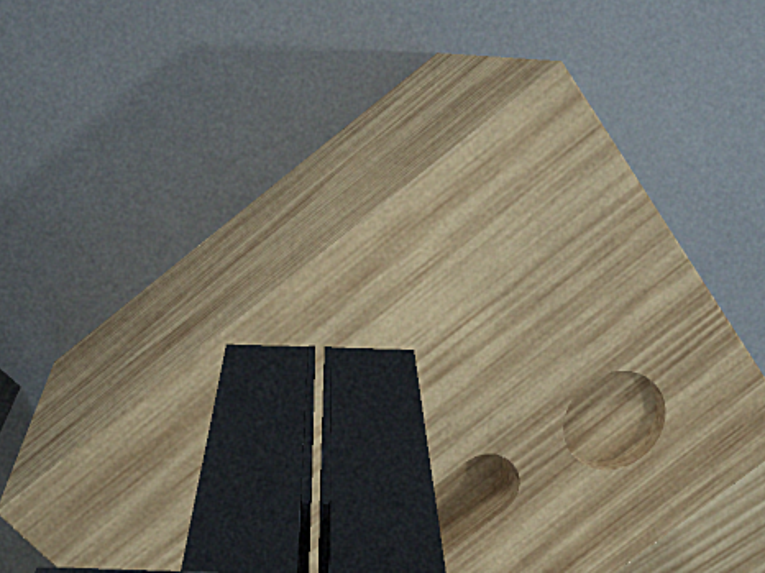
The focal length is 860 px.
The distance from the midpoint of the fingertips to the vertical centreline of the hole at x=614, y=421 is 67 mm.
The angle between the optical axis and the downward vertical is 21 degrees.
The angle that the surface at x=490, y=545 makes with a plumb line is 90 degrees.
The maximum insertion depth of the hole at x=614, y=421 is 3 mm.
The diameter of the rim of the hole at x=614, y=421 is 20 mm.
